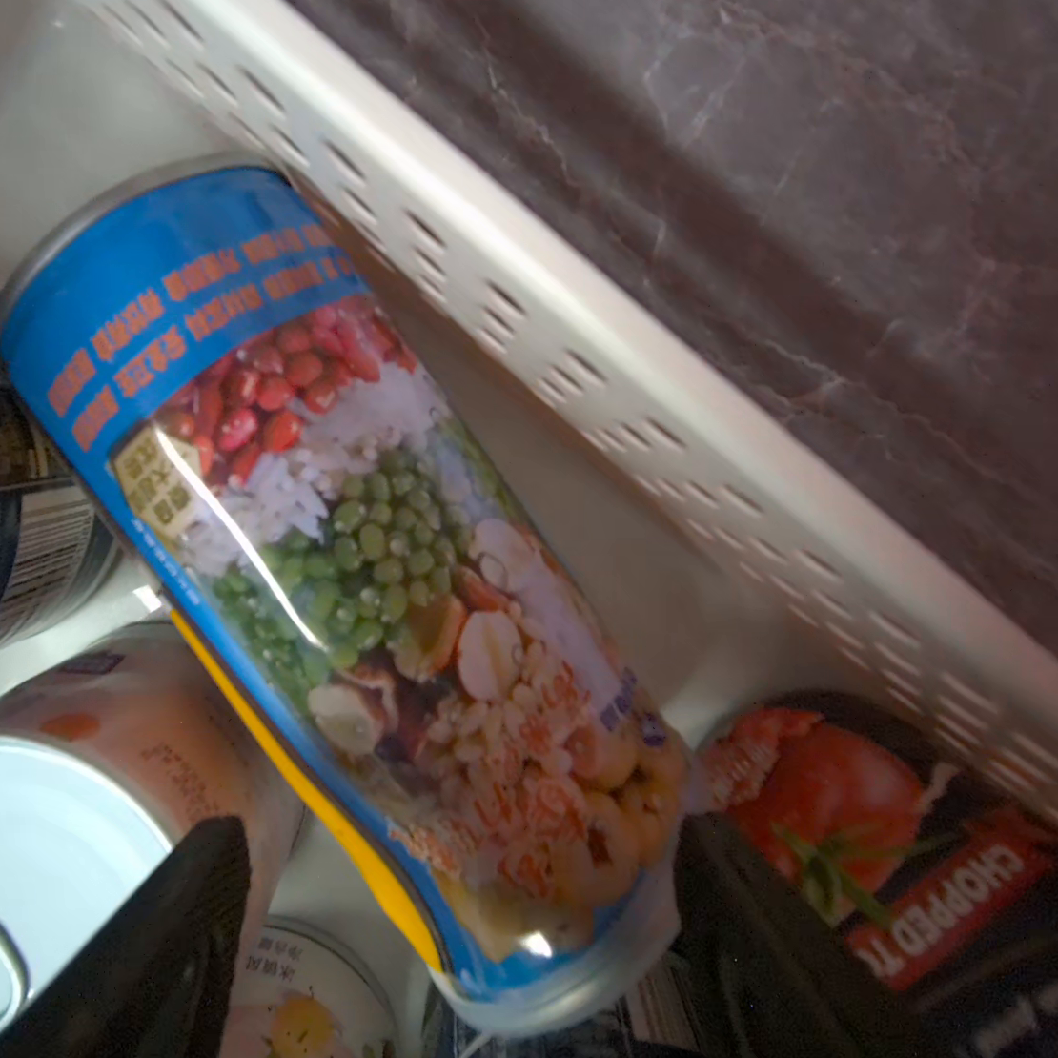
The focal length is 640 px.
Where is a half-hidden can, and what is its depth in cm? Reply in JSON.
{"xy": [383, 615], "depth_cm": 10.0}
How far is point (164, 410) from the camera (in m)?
0.097
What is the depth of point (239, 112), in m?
0.115
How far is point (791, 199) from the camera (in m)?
0.157
